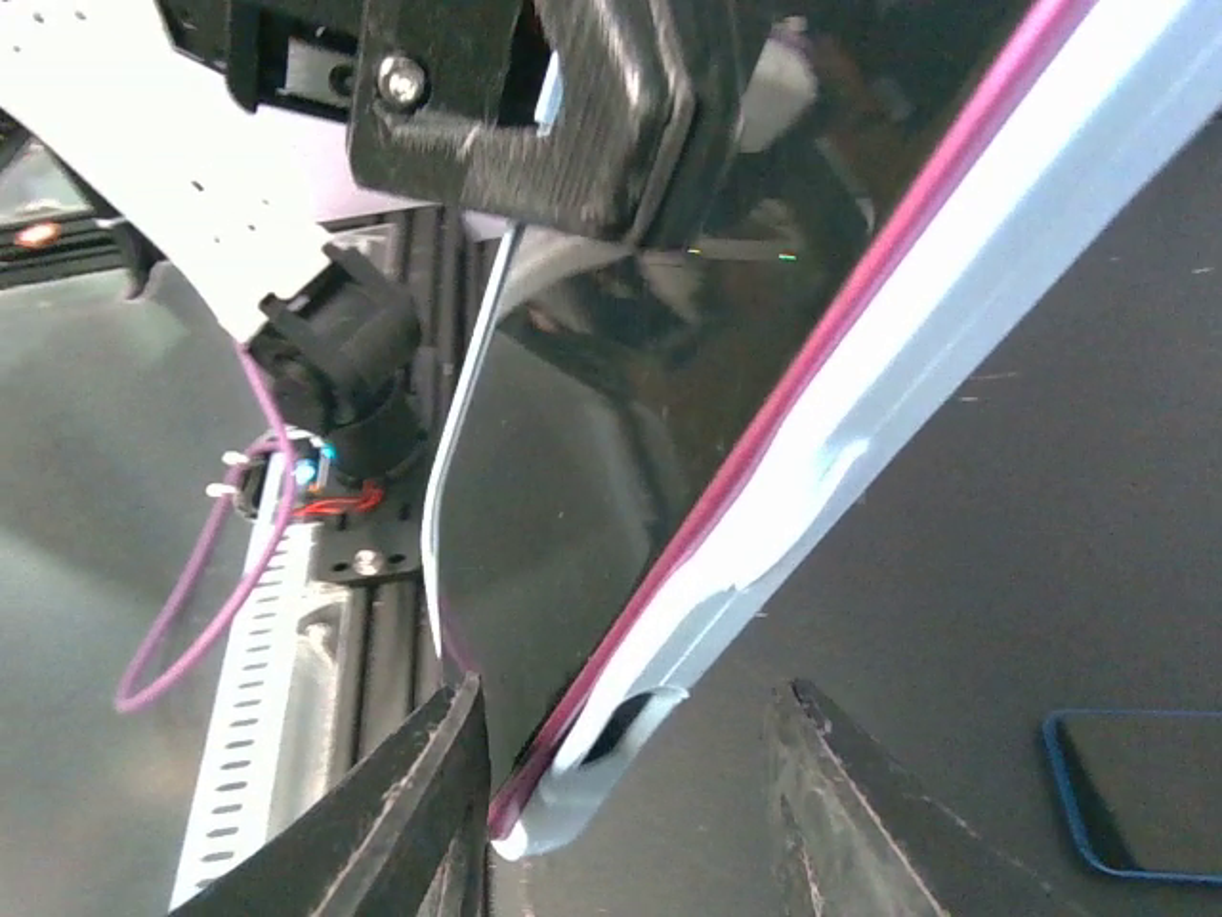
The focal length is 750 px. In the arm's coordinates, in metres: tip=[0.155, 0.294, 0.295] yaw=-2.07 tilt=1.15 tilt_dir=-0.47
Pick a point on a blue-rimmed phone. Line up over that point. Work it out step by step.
Blue-rimmed phone: at (1135, 772)
Where the gripper would land: (625, 720)
Offset right in the picture ≈ 0.213 m
Offset up in the picture ≈ 0.074 m (as if seen from straight overhead; perspective puts the point's pixel below the landing spot)
Picture right, in the arm's axes = (cos(yaw), sin(yaw)) = (cos(-2.07), sin(-2.07)) = (-0.479, -0.878)
Picture up, in the arm's axes = (-sin(yaw), cos(yaw)) = (0.878, -0.479)
Move = offset right * picture right + offset up * picture up = 0.213 * (-0.479, -0.878) + 0.074 * (0.878, -0.479) = (-0.037, -0.222) m
New position = tip + move = (0.155, 0.294) + (-0.037, -0.222) = (0.118, 0.072) m
Distance to move = sqrt((-0.037)^2 + (-0.222)^2) = 0.225 m
Lined up to begin with (within 0.02 m)? 0.225 >= 0.02, so no
